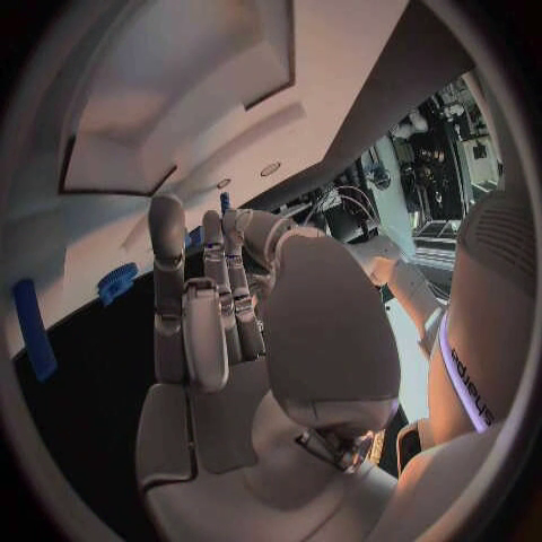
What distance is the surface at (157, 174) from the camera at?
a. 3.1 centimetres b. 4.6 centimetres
b. 4.6 centimetres
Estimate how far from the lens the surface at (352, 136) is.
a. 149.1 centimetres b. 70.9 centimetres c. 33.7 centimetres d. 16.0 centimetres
d. 16.0 centimetres
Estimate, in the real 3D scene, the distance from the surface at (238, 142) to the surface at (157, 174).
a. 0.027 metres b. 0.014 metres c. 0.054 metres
c. 0.054 metres
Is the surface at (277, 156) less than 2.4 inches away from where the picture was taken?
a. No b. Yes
a. No
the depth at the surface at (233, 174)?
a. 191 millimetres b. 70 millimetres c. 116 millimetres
c. 116 millimetres
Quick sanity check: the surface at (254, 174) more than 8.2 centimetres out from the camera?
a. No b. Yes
b. Yes
